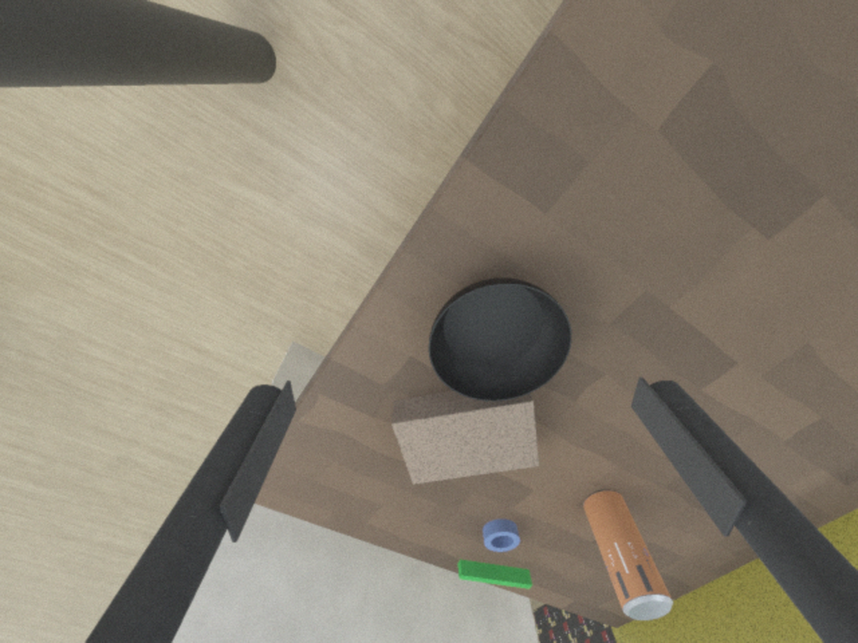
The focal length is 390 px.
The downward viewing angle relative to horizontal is 59 degrees.
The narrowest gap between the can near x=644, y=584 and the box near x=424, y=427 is 14cm.
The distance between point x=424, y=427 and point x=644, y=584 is 30cm.
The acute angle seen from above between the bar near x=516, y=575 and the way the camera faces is 72 degrees.
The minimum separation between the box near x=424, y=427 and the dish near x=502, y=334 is 1cm.
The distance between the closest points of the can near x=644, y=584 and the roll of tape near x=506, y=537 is 10cm.
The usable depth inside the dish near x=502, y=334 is 4cm.
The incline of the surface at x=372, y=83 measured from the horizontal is 0 degrees.
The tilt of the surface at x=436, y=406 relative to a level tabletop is 90 degrees.
